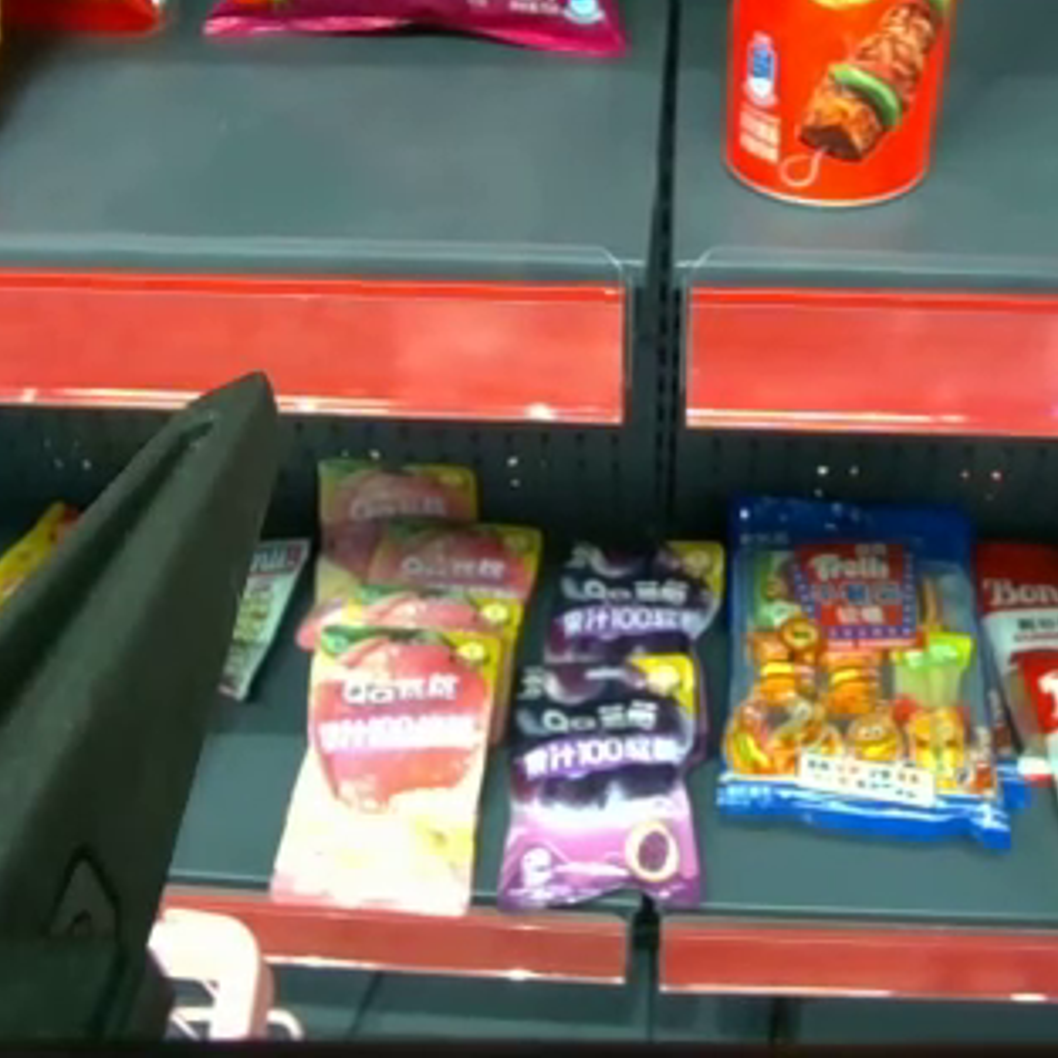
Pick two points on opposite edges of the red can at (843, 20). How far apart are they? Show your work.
Physical span ≈ 6.3 cm
Edges: (730, 14), (949, 26)
Span in the image = √((949 - 730)² + (26 - 14)²) = 219 px
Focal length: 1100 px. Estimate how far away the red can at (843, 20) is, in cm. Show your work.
Depth = focal length · physical span / span in the image = 1100 · 6.3 / 219 = 31.6 cm
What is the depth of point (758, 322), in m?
0.304
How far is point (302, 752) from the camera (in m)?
0.657
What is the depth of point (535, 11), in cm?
41.7
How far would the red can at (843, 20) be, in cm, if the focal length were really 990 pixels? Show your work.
Depth = focal length · physical span / span in the image = 990 · 6.3 / 219 = 28.5 cm
